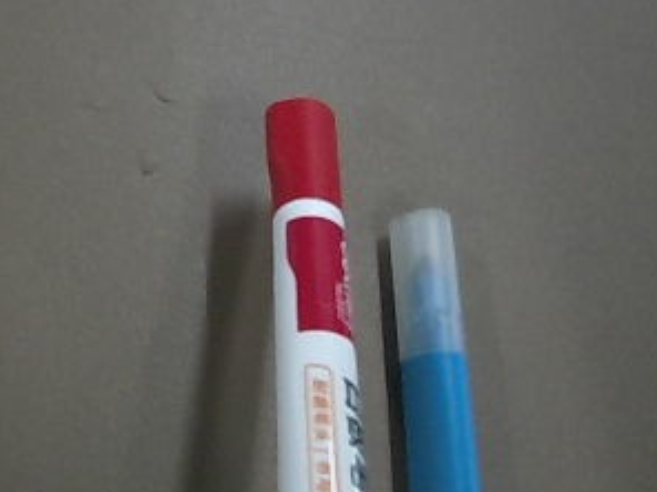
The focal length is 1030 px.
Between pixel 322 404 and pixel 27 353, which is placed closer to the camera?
pixel 322 404

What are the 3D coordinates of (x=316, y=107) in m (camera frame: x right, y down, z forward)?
(-0.003, -0.029, 0.218)

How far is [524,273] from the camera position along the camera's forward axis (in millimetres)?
260

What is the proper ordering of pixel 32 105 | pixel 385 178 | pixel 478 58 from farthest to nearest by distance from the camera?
pixel 478 58 → pixel 385 178 → pixel 32 105

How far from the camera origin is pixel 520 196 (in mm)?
269

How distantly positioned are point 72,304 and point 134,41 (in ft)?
0.236

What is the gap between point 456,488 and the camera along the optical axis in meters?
0.219

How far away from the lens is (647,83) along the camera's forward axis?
298 millimetres

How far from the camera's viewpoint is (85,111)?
241 millimetres

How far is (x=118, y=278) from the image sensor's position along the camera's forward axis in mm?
227

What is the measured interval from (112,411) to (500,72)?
142 mm

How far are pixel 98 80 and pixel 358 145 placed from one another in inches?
2.62

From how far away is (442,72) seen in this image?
278mm

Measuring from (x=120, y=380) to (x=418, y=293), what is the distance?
69mm

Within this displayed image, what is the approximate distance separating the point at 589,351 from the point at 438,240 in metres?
0.048

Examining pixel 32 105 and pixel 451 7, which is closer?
pixel 32 105

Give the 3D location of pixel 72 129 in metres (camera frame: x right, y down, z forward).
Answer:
(-0.060, -0.027, 0.238)

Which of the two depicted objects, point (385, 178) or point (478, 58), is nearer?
point (385, 178)

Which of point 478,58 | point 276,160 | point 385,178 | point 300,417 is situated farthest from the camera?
point 478,58

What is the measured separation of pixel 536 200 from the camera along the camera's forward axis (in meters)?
0.270

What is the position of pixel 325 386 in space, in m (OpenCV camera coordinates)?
(-0.001, 0.024, 0.178)

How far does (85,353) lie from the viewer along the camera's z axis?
21.8cm

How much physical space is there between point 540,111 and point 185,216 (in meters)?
0.105
